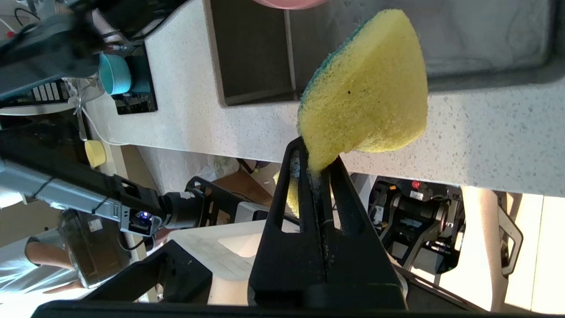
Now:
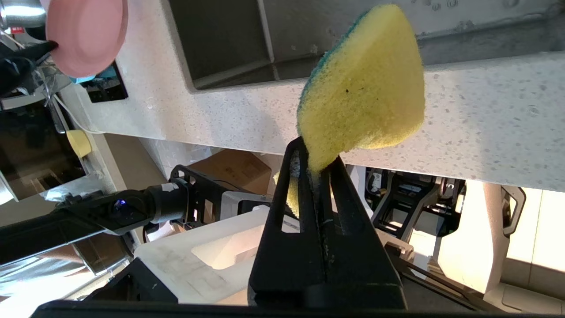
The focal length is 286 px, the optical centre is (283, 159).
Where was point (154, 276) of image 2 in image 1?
[189, 254]
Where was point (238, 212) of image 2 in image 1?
[253, 219]
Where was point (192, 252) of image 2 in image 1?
[219, 242]
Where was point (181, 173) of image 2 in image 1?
[197, 184]
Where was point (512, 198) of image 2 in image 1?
[510, 239]
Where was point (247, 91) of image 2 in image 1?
[278, 107]
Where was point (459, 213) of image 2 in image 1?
[458, 251]
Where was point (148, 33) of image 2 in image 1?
[190, 54]
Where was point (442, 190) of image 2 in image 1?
[442, 227]
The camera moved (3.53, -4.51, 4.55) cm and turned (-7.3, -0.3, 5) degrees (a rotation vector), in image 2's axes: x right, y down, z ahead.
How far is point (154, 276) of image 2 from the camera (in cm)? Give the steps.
Same point in image 1: (189, 254)
Lens distortion: small
Corrected for the turn = (189, 254) rotated by (7.3, 0.3, -5) degrees = (201, 222)
Disparity in y = 222 - 276 = -54 px
Pixels from centre = 222 - 159 = 63 px
Depth = (focal length * move down - pixels from centre * move ahead) / disparity = (286 * (-4.51) - 63 * 4.55) / (-54) = (-1289.86 - 286.65) / (-54) = -1576.51 / (-54) = 29.2 cm
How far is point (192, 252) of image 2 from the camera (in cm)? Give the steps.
Same point in image 1: (219, 242)
Lens distortion: small
Corrected for the turn = (219, 242) rotated by (7.3, 0.3, -5) degrees = (228, 209)
Disparity in y = 209 - 252 = -43 px
Pixels from centre = 209 - 159 = 50 px
Depth = (focal length * move down - pixels from centre * move ahead) / disparity = (286 * (-4.51) - 50 * 4.55) / (-43) = (-1289.86 - 227.5) / (-43) = -1517.36 / (-43) = 35.3 cm
